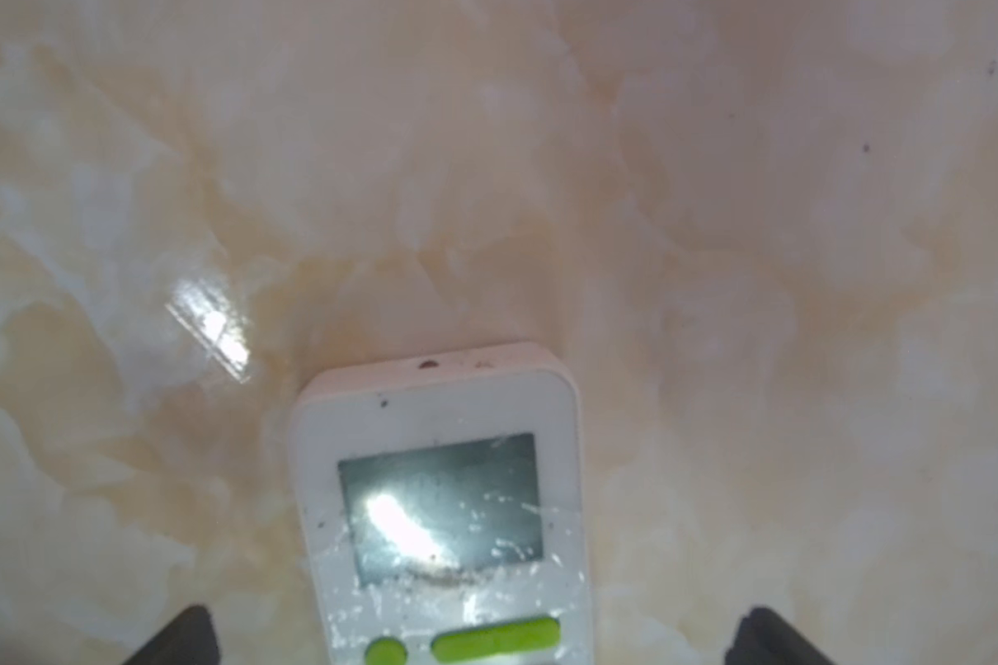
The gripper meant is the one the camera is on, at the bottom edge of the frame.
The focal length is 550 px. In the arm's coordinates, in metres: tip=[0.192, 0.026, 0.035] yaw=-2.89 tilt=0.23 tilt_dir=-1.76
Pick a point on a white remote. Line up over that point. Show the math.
White remote: pixel (435, 445)
Going straight down, the gripper lands at: (458, 568)
Gap right in the picture ≈ -0.004 m
Gap up in the picture ≈ 0.026 m
Picture right, in the arm's axes = (cos(yaw), sin(yaw)) = (cos(-2.89), sin(-2.89)) = (-0.969, -0.249)
Picture up, in the arm's axes = (-sin(yaw), cos(yaw)) = (0.249, -0.969)
Move = gap right · picture right + gap up · picture up = -0.004 · (-0.969, -0.249) + 0.026 · (0.249, -0.969) = (0.010, -0.024) m
Target = tip + move = (0.192, 0.026) + (0.010, -0.024) = (0.202, 0.002) m
Distance to move = √(0.010² + (-0.024)²) = 0.026 m
Lined up already (within 0.02 m)? 0.026 ≥ 0.02, so no
